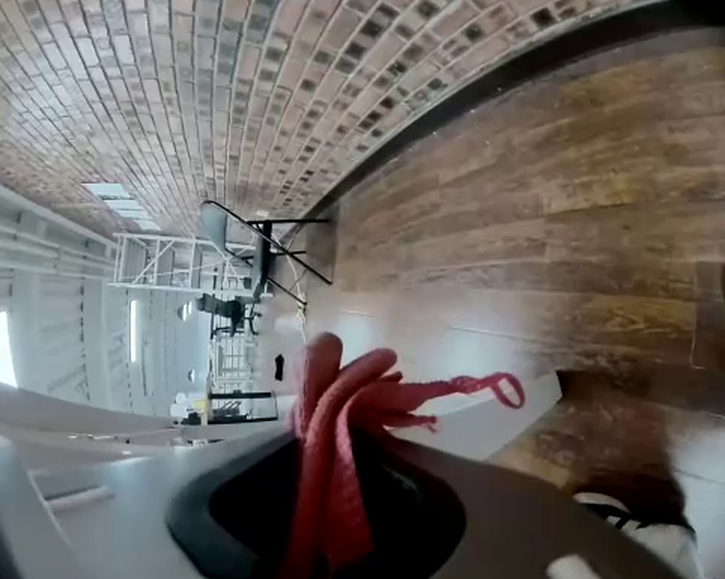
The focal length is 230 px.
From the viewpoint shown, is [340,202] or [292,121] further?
[340,202]

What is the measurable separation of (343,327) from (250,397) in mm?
1924

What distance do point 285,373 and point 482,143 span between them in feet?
6.854

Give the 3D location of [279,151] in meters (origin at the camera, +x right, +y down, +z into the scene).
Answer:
(-0.340, -0.613, 0.880)

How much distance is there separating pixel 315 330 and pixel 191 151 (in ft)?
3.951

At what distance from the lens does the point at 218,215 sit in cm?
113.3

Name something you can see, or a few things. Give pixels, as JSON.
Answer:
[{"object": "cloth", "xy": [334, 435]}]

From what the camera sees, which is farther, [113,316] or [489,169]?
[113,316]

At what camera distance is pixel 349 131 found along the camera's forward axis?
0.772 meters

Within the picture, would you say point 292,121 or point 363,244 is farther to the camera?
point 363,244

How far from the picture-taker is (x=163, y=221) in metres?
1.607

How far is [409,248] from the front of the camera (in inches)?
31.56

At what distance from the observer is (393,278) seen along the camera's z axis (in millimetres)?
856

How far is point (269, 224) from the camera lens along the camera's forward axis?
3.967 ft

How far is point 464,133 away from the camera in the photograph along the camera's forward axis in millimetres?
631

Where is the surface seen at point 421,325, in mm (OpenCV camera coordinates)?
(189, 111, 712)

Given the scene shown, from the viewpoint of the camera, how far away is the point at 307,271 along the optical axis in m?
1.667

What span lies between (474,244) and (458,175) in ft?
0.753
